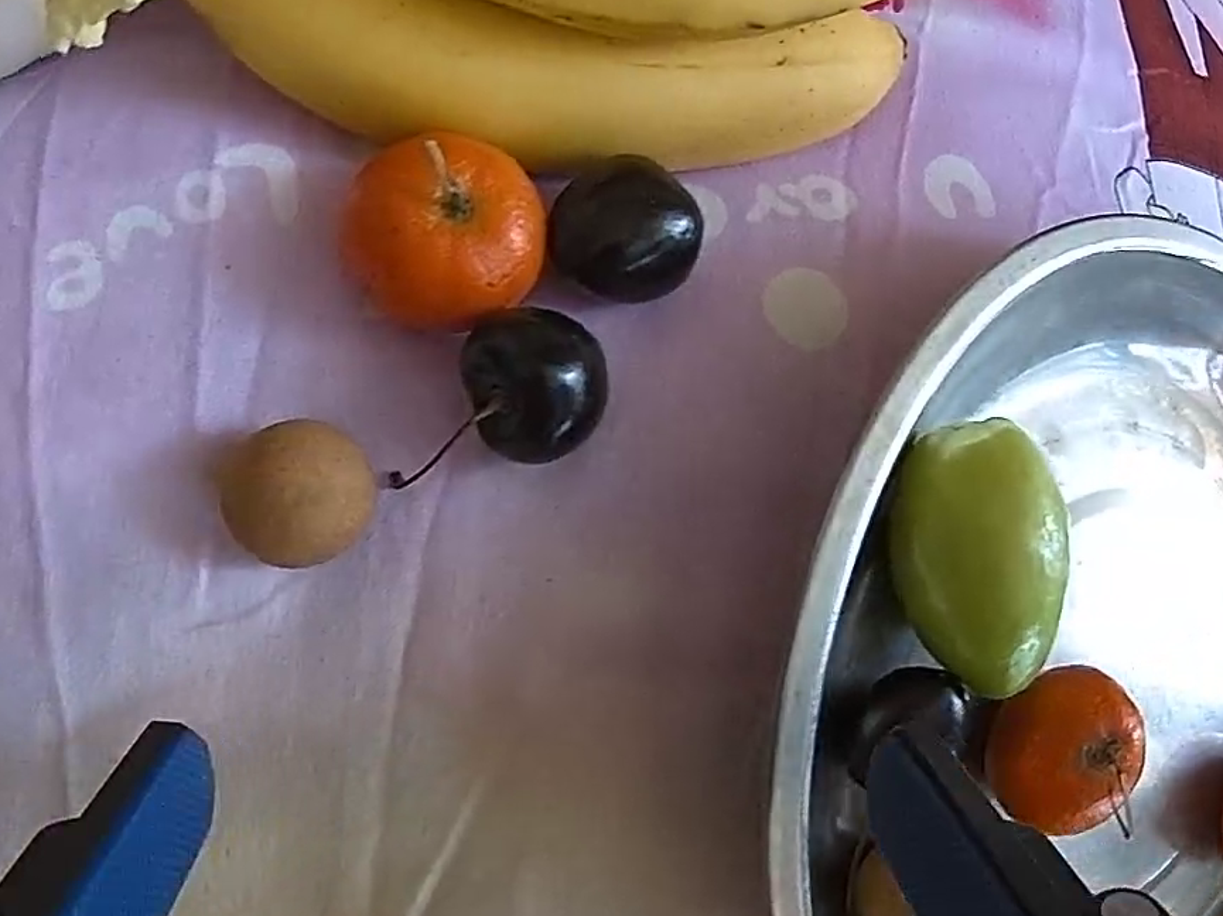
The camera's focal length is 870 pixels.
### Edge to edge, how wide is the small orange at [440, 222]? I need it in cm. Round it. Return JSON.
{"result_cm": 4}

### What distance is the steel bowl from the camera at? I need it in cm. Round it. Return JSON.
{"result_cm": 19}

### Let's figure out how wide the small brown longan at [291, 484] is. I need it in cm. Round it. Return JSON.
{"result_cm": 3}

